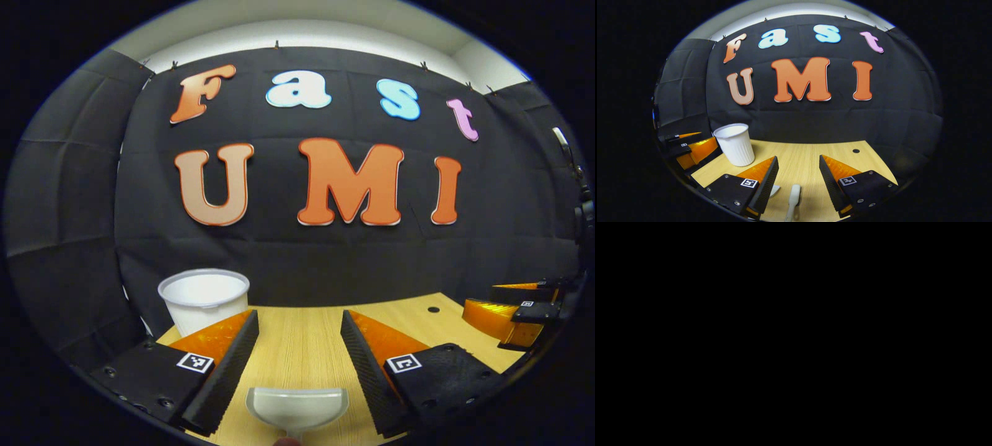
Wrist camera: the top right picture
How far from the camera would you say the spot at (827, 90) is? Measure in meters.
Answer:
0.554 meters
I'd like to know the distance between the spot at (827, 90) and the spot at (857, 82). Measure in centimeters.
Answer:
21.8 centimeters
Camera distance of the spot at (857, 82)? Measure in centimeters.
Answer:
50.0 centimeters
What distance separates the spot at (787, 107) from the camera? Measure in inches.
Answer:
24.6 inches
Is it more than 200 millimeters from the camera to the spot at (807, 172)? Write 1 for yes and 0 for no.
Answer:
1
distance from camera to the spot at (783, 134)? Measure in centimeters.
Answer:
68.9 centimeters
